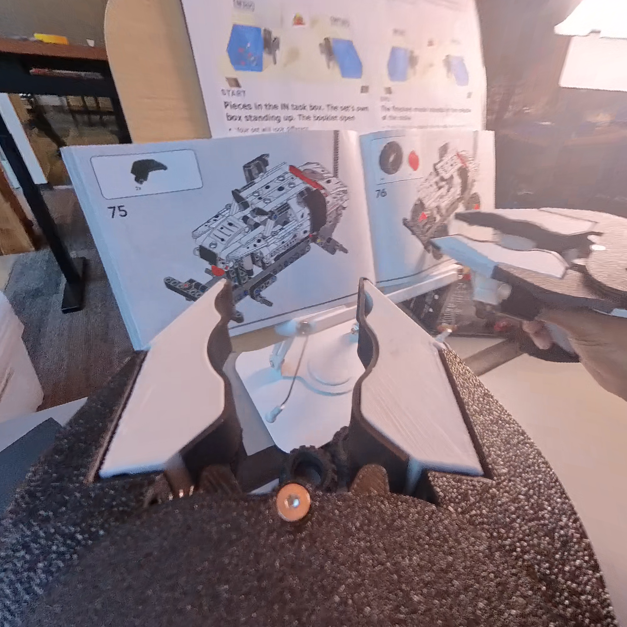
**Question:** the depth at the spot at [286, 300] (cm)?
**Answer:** approx. 22 cm

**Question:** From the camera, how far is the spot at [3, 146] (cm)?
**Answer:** approx. 116 cm

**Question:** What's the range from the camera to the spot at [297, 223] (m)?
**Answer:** approx. 0.21 m

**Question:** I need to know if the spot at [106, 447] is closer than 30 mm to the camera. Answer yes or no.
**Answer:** no

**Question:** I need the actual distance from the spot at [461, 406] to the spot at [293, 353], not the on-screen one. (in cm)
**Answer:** approx. 35 cm

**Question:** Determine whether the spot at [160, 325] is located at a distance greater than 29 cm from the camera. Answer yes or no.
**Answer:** no

